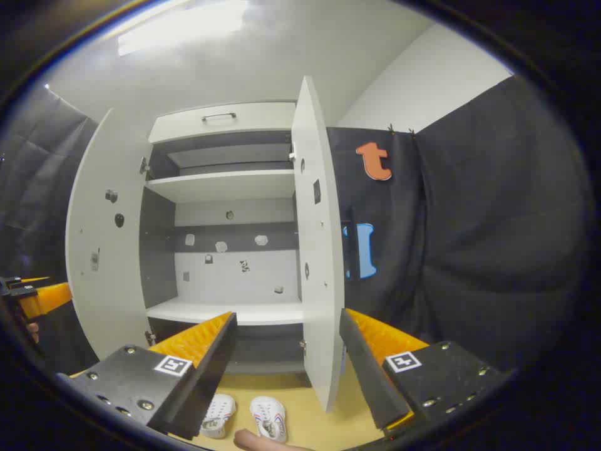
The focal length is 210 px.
What's the 3D distance the surface at (208, 163) to the surface at (360, 277)?
A: 97 cm
B: 177 cm
A
Can you tell how far the open cabinet at (226, 187) is from the camera?
A: 45 cm
B: 94 cm
C: 65 cm
C
Is the surface at (169, 136) nearer the camera than the surface at (432, 189) is?
A: Yes
B: No
A
For the log: distance between the open cabinet at (226, 187) and the surface at (159, 130)?
A: 72 cm
B: 137 cm
C: 38 cm
C
Find the depth of the surface at (360, 277).
A: 10 cm
B: 21 cm
C: 46 cm
D: 100 cm
D
Give an estimate of the distance between the surface at (397, 269) and the surface at (432, 189).
A: 209 cm
B: 402 cm
C: 57 cm
D: 109 cm
C
